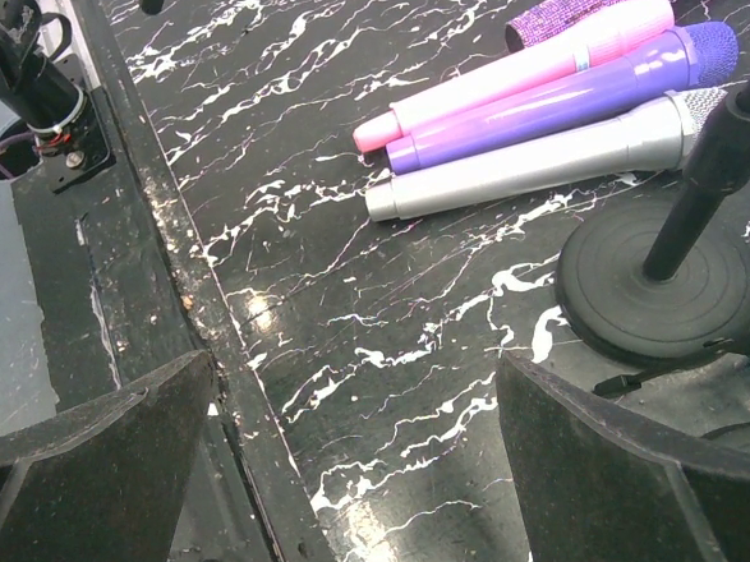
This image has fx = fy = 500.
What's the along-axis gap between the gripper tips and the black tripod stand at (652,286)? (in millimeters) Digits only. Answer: 111
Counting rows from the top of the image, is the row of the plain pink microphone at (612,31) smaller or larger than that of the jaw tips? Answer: smaller
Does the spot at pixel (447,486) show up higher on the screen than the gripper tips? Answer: no
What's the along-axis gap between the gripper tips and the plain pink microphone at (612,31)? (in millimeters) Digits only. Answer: 284
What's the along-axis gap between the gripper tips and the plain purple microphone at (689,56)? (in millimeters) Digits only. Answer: 239
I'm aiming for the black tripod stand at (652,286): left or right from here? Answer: right
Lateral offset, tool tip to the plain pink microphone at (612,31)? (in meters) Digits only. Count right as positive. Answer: 0.180
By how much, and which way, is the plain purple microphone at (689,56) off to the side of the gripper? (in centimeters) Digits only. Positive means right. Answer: 21.3
